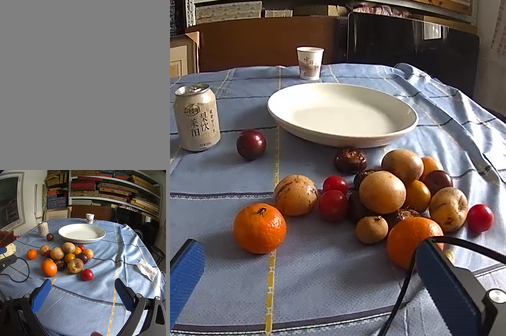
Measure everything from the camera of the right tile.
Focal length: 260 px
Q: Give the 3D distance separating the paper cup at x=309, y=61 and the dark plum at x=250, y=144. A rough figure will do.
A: 414 mm
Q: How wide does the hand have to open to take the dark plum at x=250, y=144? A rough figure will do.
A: 40 mm
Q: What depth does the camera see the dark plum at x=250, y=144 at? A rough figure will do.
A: 333 mm
